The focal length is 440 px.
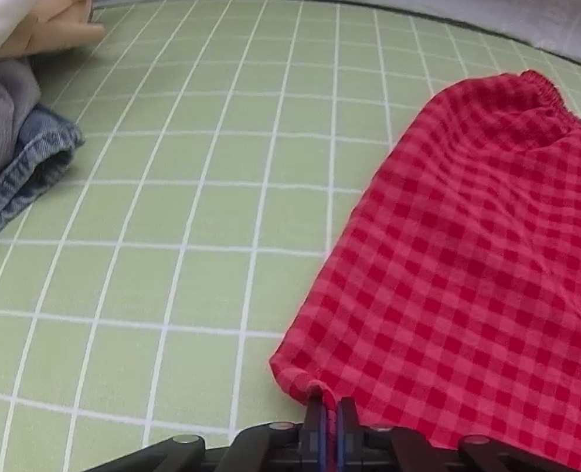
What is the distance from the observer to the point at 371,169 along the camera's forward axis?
10.57 inches

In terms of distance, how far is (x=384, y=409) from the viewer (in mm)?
176

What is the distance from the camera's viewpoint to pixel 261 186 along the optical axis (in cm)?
25.8

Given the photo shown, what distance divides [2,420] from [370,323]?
0.629ft

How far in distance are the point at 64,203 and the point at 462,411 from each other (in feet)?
0.836

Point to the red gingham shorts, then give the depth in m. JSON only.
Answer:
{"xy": [538, 288], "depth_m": 0.199}

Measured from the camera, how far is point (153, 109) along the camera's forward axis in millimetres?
306

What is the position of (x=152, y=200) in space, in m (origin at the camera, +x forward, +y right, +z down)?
(0.252, -0.081, -0.023)

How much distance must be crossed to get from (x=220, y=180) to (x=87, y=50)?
0.249 m

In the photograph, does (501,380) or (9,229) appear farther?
(9,229)

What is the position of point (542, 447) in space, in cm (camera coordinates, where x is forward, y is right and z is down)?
(16.2, 11.6, 9.5)

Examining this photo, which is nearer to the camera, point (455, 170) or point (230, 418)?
point (230, 418)

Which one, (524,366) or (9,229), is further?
(9,229)

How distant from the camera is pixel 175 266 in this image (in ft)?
0.736

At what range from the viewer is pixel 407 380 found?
0.607 ft

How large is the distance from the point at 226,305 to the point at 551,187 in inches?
8.64

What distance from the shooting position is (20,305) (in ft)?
0.690

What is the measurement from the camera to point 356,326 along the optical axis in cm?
19.6
